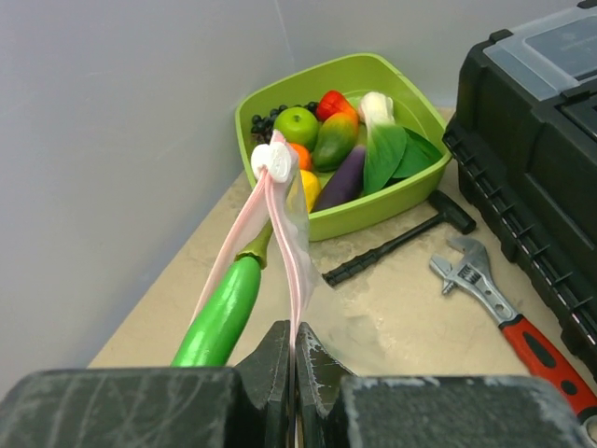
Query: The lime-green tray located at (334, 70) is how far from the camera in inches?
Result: Roughly 29.1 inches
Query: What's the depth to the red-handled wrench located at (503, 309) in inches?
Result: Roughly 17.2 inches
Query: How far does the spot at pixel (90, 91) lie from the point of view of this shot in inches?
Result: Roughly 19.9 inches
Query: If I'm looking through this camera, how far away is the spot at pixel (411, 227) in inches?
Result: Roughly 21.7 inches
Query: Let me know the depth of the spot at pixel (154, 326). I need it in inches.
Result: Roughly 22.1 inches
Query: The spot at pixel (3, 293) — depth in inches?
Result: Roughly 18.6 inches
